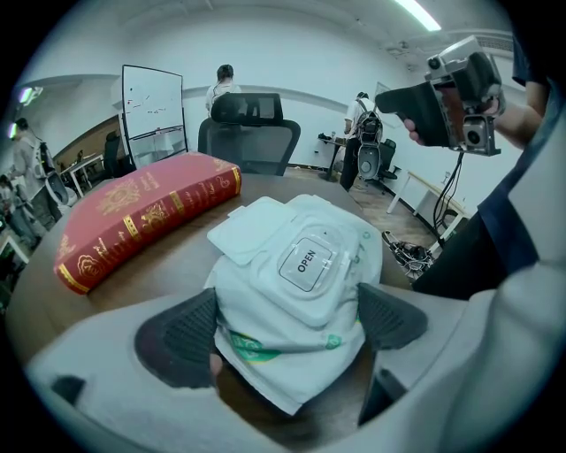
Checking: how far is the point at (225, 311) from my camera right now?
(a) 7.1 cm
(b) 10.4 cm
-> (a) 7.1 cm
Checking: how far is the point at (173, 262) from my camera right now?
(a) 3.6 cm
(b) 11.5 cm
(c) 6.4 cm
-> (b) 11.5 cm
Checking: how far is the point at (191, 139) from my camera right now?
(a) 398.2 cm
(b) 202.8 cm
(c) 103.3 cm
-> (b) 202.8 cm
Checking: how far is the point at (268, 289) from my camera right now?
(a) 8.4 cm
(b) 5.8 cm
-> (a) 8.4 cm
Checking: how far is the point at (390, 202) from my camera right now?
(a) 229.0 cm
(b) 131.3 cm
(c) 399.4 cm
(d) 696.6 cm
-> (a) 229.0 cm
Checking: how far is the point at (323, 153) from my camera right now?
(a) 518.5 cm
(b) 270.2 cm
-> (b) 270.2 cm
